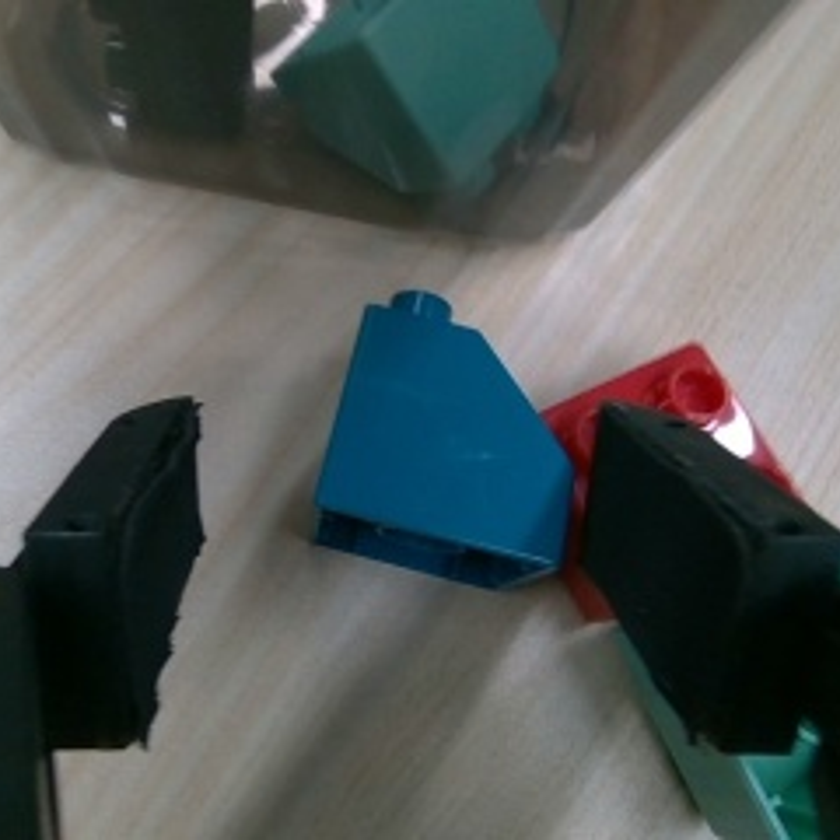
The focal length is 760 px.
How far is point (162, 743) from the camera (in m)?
0.115
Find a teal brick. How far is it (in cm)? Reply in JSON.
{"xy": [757, 782], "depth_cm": 8.7}
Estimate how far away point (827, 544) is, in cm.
6.4
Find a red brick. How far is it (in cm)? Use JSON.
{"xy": [677, 393], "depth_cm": 10.1}
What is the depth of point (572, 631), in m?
0.122
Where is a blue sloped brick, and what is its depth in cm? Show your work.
Location: (446, 442)
Opposite edges: (336, 408), (573, 472)
Size in the image = sqrt((573 - 336)^2 + (472 - 408)^2) = 245 px
True size: about 3.1 cm
Distance from the camera = focal length * true size / size in the image = 760 * 3.1 / 245 = 9.6 cm
